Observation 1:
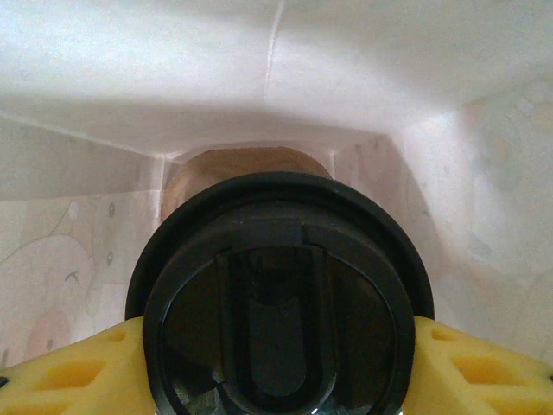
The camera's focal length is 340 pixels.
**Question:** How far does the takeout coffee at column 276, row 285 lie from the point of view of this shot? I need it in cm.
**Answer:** 8.1 centimetres

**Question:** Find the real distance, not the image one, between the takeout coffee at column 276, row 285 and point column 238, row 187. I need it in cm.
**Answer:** 2.8 centimetres

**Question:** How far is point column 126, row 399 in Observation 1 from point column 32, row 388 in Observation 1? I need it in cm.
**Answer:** 1.8 centimetres

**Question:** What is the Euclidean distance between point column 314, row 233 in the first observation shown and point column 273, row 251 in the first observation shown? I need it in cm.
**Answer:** 1.0 centimetres

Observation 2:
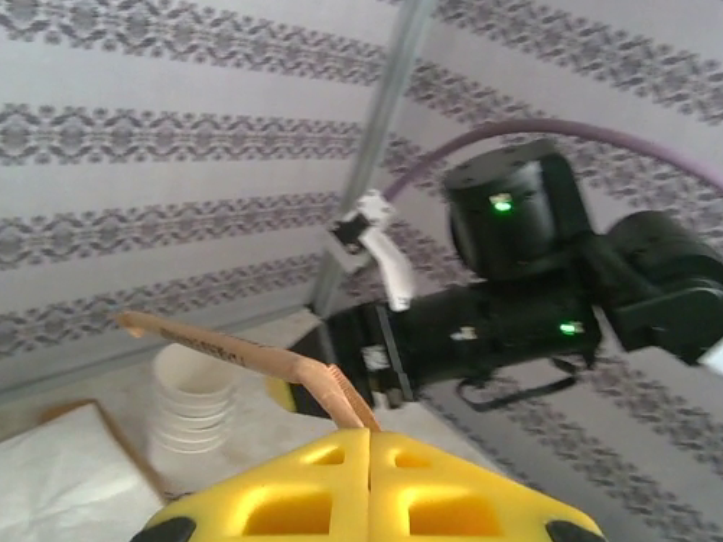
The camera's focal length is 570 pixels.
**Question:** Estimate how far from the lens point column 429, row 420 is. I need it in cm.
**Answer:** 94.4 centimetres

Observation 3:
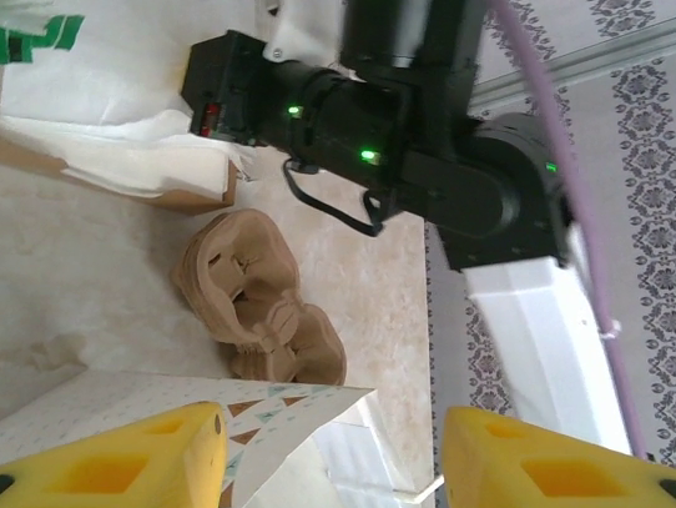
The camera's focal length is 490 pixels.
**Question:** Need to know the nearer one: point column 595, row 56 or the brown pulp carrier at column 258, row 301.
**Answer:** the brown pulp carrier at column 258, row 301

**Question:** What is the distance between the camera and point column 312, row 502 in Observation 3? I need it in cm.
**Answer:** 27.0 centimetres

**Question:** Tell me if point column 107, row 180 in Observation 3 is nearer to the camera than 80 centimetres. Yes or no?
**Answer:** yes

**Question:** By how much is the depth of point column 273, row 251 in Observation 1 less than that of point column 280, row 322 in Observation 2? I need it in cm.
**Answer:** 97.9 centimetres

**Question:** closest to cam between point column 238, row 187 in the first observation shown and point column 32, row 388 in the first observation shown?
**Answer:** point column 32, row 388 in the first observation shown

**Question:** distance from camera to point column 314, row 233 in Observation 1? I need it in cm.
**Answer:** 7.8 centimetres

